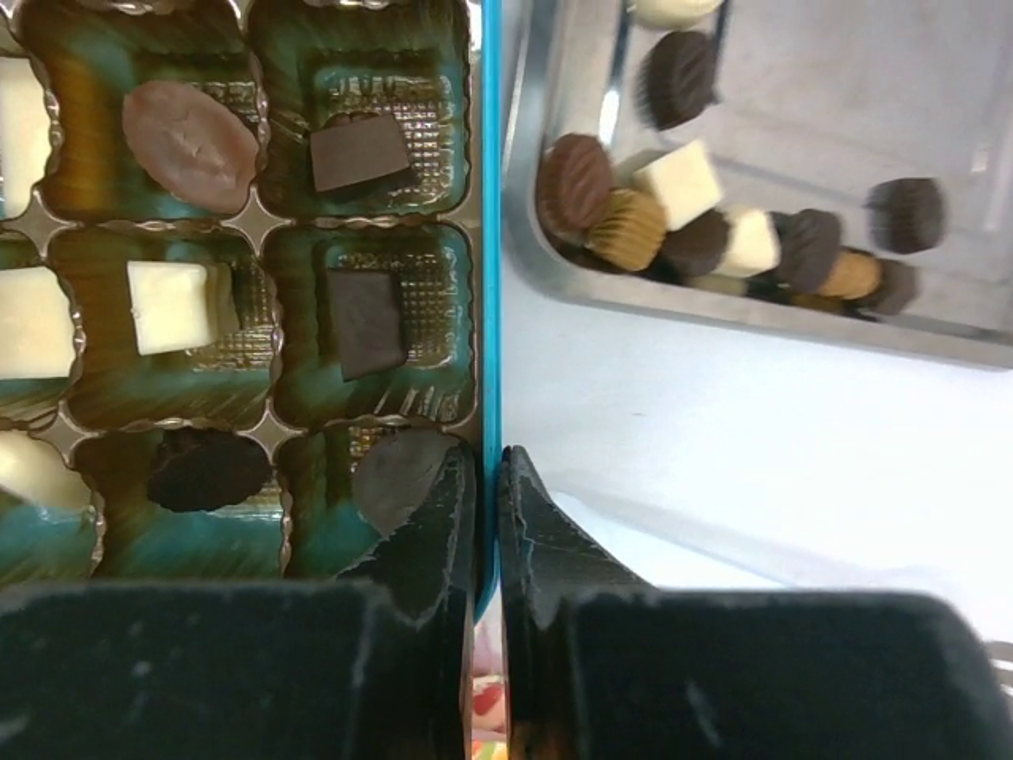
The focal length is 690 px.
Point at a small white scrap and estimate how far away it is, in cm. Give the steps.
Location: (13, 307)
Opposite edges: (11, 270), (16, 379)
Span in pixels = √((16 − 11)² + (379 − 270)²) = 109 px
Actual span ≈ 2.5 cm
Depth = focal length × actual span / span in pixels = 690 × 2.5 / 109 = 15.8 cm
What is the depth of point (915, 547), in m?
0.381
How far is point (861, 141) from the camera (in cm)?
31.3
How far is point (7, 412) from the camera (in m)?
0.158
